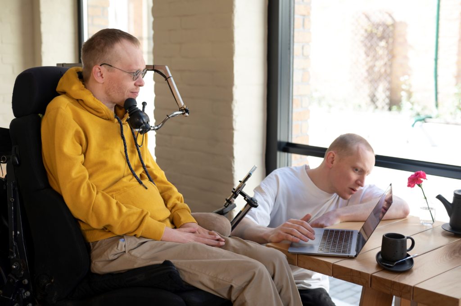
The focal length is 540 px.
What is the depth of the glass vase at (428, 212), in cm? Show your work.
Edge pixels: (425, 202), (425, 225)
Actual span ≈ 9.0 cm
Apparent span = 225 - 202 = 23 px
Depth = focal length * actual span / apparent span = 540 * 9.0 / 23 = 211.3 cm
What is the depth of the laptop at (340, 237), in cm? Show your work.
Edge pixels: (288, 252), (392, 192)
Actual span ≈ 40.5 cm
Apparent span = sqrt((392 - 288)^2 + (252 - 192)^2) = 120 px
Depth = focal length * actual span / apparent span = 540 * 40.5 / 120 = 182.2 cm
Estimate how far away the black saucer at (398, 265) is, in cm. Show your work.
Edge pixels: (376, 261), (413, 263)
Actual span ≈ 11.4 cm
Apparent span = sqrt((413 - 376)^2 + (263 - 261)^2) = 37 px
Depth = focal length * actual span / apparent span = 540 * 11.4 / 37 = 166.4 cm
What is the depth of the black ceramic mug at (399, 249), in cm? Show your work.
Edge pixels: (381, 246), (414, 246)
Actual span ≈ 10.2 cm
Apparent span = 414 - 381 = 33 px
Depth = focal length * actual span / apparent span = 540 * 10.2 / 33 = 166.9 cm
